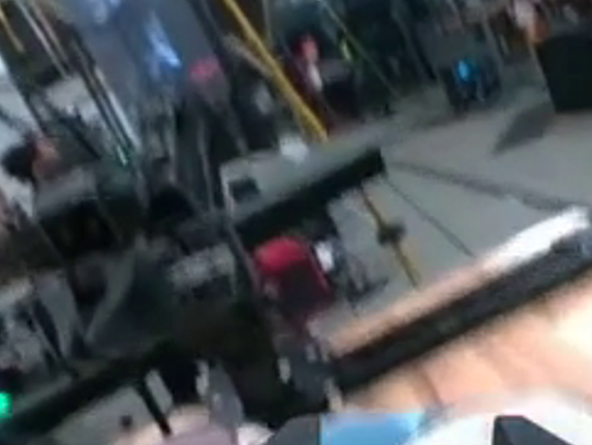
How far does the spot at x=531, y=6 lie from the point of view of this shot?
A) 2.59 metres B) 9.52 metres C) 4.97 metres D) 18.23 metres

C)

How far does the spot at x=261, y=8 lie from the point of view of this shot?
A) 3.46 metres B) 2.15 metres C) 5.56 metres D) 1.34 metres

C)

How far does the spot at x=254, y=296 lie from the point of view of this shot?
A) 0.54 metres B) 0.95 metres

A)

How far does the spot at x=458, y=97 lie from the point of view of this shot?
A) 9.63 metres B) 16.29 metres C) 3.37 metres D) 5.70 metres

D)

How far does the spot at x=544, y=92 lie from the point of view of this shot?
A) 5.62 metres B) 2.99 metres

A)

